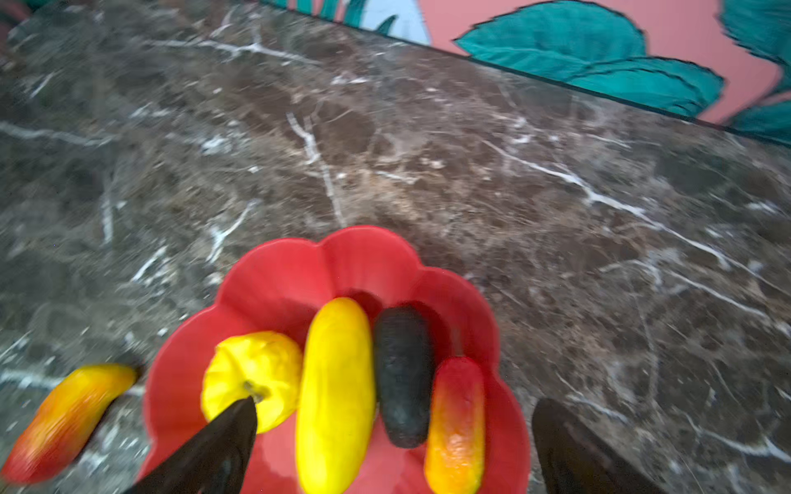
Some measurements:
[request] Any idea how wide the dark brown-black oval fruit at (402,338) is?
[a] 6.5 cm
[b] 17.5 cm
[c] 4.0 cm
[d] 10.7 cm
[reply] [c]
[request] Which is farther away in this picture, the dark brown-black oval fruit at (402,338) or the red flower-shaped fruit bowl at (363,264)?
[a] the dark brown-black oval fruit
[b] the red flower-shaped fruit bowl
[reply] [b]
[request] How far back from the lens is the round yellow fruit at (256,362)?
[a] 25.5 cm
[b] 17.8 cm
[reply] [b]
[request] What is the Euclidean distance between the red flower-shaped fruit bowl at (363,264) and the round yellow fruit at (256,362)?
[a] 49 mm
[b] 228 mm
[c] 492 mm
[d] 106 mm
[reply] [d]
